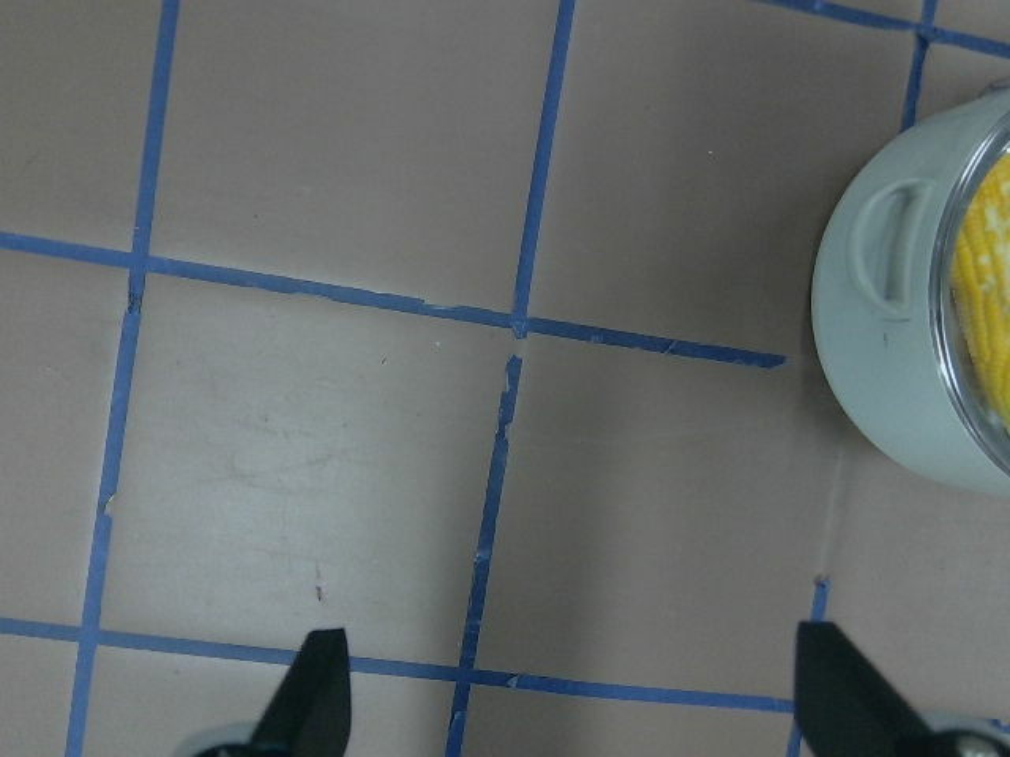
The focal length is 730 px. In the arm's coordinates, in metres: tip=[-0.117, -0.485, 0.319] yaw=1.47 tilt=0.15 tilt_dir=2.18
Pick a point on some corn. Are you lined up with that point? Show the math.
Corn: at (980, 276)
Going straight down, the gripper lands at: (477, 463)
Offset right in the image ≈ 0.285 m
Offset up in the image ≈ 0.109 m
Image right, in the arm's axes = (cos(yaw), sin(yaw)) = (cos(1.47), sin(1.47)) = (0.101, 0.995)
Image up, in the arm's axes = (-sin(yaw), cos(yaw)) = (-0.995, 0.101)
Move = offset right * image right + offset up * image up = 0.285 * (0.101, 0.995) + 0.109 * (-0.995, 0.101) = (-0.080, 0.295) m
Target = tip + move = (-0.117, -0.485) + (-0.080, 0.295) = (-0.197, -0.190) m
Distance to move = sqrt((-0.080)^2 + 0.295^2) = 0.306 m
Lined up (within 0.02 m)? 0.306 >= 0.02, so no
